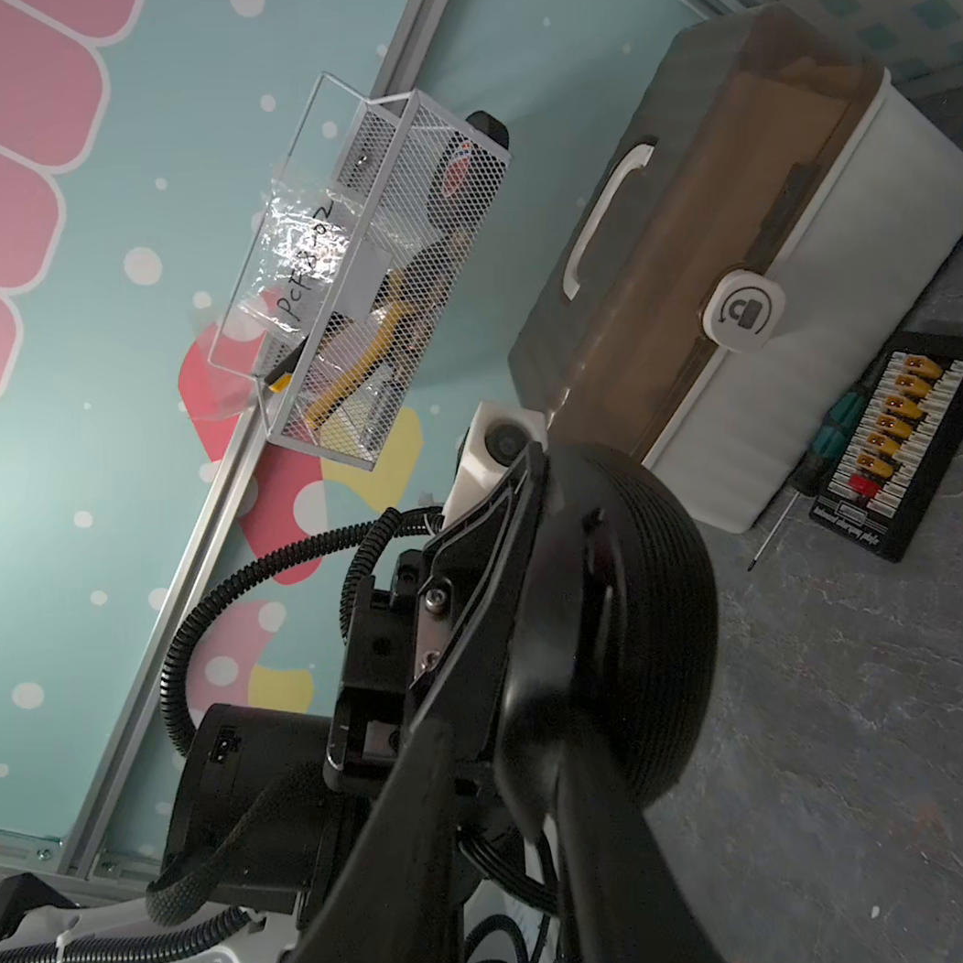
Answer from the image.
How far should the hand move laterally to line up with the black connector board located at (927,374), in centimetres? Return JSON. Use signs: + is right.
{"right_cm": 28.0}
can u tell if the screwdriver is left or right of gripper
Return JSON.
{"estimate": "right"}
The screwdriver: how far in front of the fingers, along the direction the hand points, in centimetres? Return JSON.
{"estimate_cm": 34.6}
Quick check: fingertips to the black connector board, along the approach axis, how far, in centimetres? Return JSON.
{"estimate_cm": 32.2}
